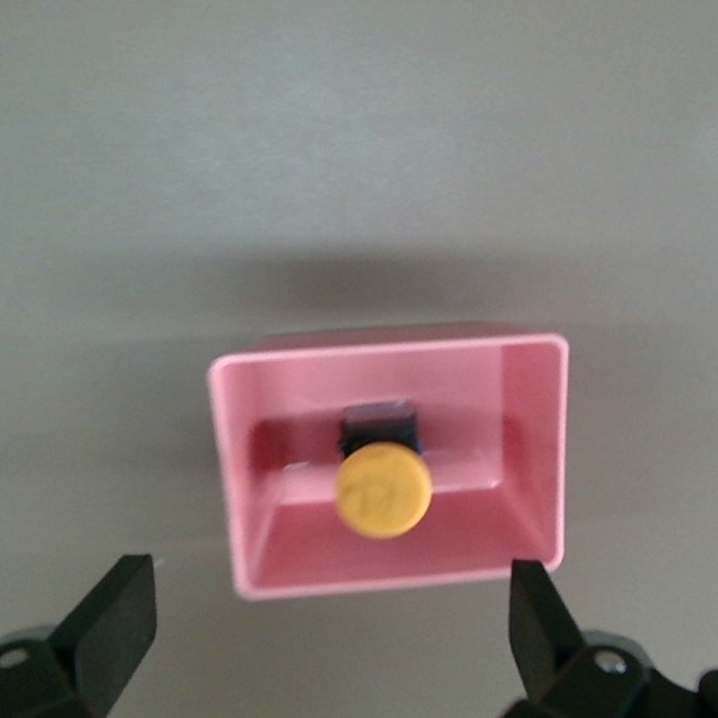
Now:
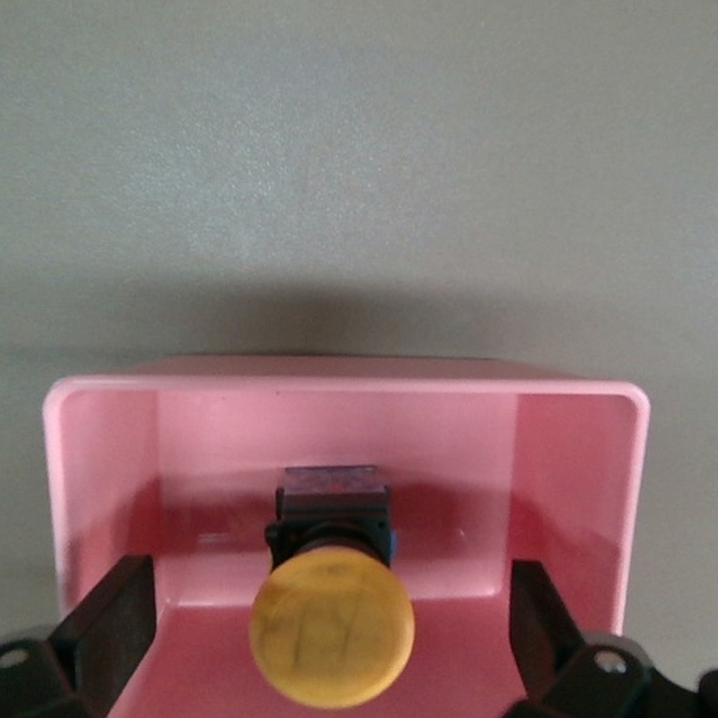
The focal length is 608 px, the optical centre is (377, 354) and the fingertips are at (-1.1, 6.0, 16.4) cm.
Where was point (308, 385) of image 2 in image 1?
[359, 350]
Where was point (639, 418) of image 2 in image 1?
[562, 358]
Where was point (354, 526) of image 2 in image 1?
[394, 435]
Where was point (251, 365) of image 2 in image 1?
[321, 339]
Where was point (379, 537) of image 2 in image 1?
[410, 440]
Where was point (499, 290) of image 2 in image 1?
[483, 255]
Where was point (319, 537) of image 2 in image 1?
[372, 441]
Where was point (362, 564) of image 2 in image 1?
[397, 451]
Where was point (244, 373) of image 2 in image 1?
[318, 345]
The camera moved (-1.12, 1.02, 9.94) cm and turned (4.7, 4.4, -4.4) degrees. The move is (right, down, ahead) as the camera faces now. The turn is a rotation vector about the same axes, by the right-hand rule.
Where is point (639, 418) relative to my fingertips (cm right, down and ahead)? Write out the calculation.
In image 1: (562, 358)
Lens distortion: small
Corrected for the turn = (562, 358) rotated by (-4.7, -4.4, 4.4) degrees = (510, 420)
Parallax in x = 510 - 639 = -129 px
Pixels from centre = 510 - 377 = 133 px
Depth = (focal length * move right - pixels from centre * move ahead) / parallax = (608 * (-1.12) - 133 * 9.94) / (-129) = (-680.96 - 1322.02) / (-129) = -2002.98 / (-129) = 15.5 cm
Right of the camera = (x - centre x) * depth / focal length = (639 - 377) * 15.5 / 608 = 6.7 cm
Down from the camera = (y - centre y) * depth / focal length = (418 - 354) * 15.5 / 608 = 1.6 cm
From the fingertips = (right, down, depth) - fingertips = (6.7, 1.6, 15.5) - (-1.1, 6.0, 16.4) = (7.8, -4.4, -0.9) cm
Is that point where the fingertips would close? no
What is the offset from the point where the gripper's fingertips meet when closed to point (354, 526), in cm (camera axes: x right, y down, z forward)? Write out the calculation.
In image 1: (394, 435)
Lens distortion: small
Corrected for the turn = (394, 435) rotated by (-4.7, -4.4, 4.4) degrees = (339, 486)
Parallax in y = 486 - 526 = -40 px
Pixels from centre = 486 - 354 = 132 px
Depth = (focal length * move down - pixels from centre * move ahead) / parallax = (608 * 1.02 - 132 * 9.94) / (-40) = (620.16 - 1312.08) / (-40) = -691.92 / (-40) = 17.3 cm
Right of the camera = (x - centre x) * depth / focal length = (354 - 377) * 17.3 / 608 = -0.7 cm
Down from the camera = (y - centre y) * depth / focal length = (526 - 354) * 17.3 / 608 = 4.9 cm
From the fingertips = (right, down, depth) - fingertips = (-0.7, 4.9, 17.3) - (-1.1, 6.0, 16.4) = (0.4, -1.1, 0.9) cm
Is that point where the fingertips would close? maybe
